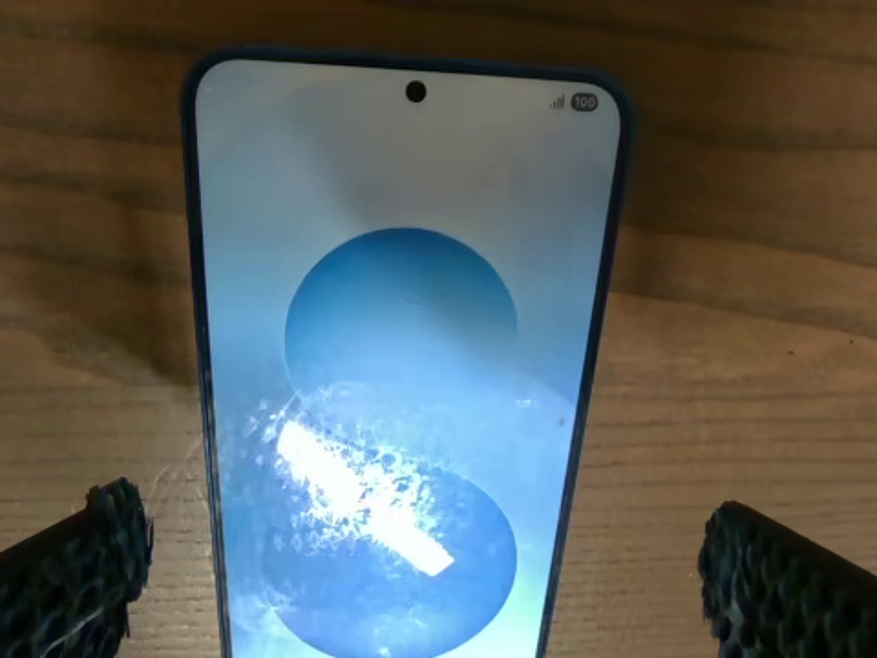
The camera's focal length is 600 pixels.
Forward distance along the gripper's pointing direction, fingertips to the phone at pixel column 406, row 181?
3.2 centimetres
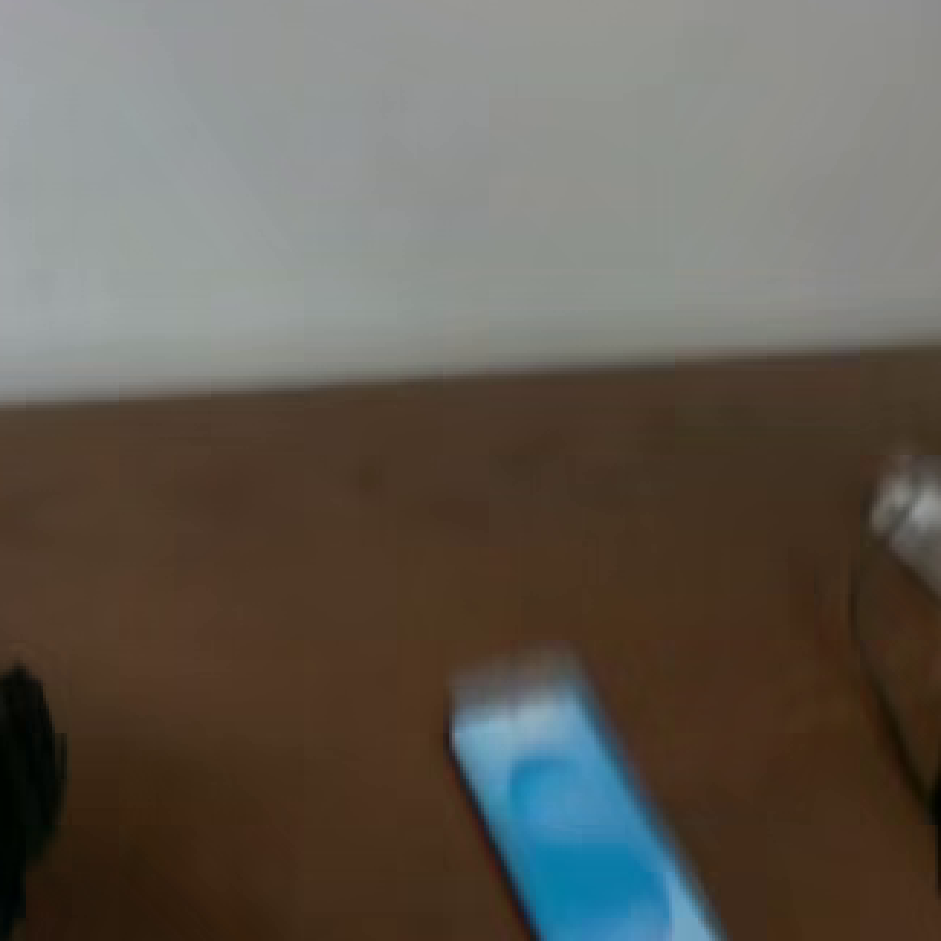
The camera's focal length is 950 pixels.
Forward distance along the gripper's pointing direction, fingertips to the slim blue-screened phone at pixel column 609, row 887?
20.0 centimetres
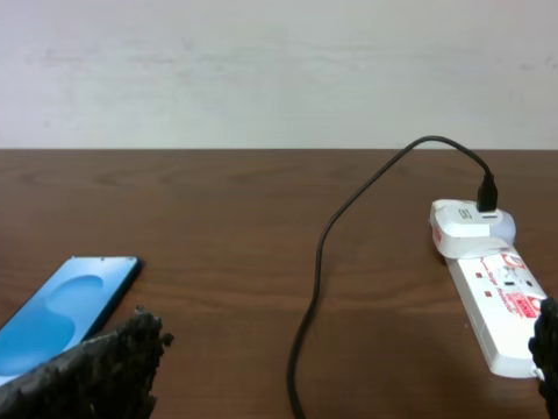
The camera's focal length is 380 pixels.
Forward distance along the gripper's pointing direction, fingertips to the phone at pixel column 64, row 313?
16.8 centimetres
